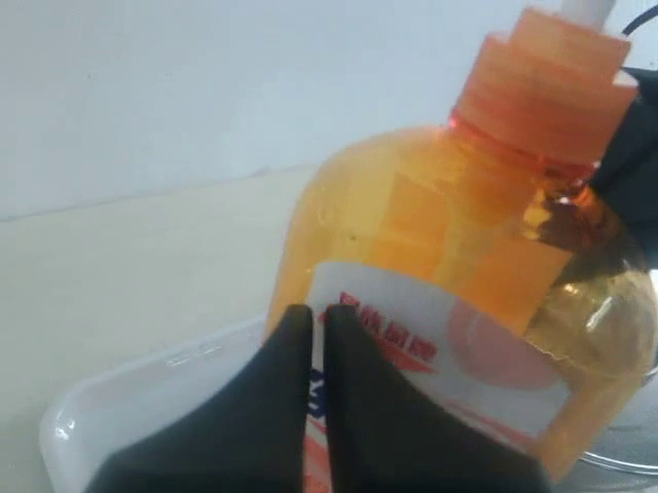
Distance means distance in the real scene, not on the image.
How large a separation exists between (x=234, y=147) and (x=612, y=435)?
0.377 m

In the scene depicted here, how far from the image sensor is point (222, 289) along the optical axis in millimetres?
393

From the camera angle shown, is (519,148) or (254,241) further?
(254,241)

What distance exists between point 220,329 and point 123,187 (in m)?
0.164

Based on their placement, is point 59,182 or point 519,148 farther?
point 59,182

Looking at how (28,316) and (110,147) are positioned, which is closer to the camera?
(28,316)

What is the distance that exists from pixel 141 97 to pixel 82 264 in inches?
5.42

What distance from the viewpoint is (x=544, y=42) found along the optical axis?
0.347ft

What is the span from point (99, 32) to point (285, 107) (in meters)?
0.189

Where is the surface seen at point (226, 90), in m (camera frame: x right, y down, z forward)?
(-0.089, -0.118, 0.452)

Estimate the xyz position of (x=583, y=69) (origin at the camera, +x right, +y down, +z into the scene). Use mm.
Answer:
(52, -32, 105)

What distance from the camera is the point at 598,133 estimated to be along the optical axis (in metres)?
0.112

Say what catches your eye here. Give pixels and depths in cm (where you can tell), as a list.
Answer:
- orange soap bottle [451, 235]
- white tray [122, 400]: 29.6 cm

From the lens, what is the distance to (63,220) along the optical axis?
42.3 cm

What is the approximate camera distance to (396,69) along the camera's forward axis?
1.911 feet

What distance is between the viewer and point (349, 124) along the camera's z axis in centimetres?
58.0

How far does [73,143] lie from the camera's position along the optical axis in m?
0.386

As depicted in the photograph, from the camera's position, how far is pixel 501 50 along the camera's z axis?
0.111m
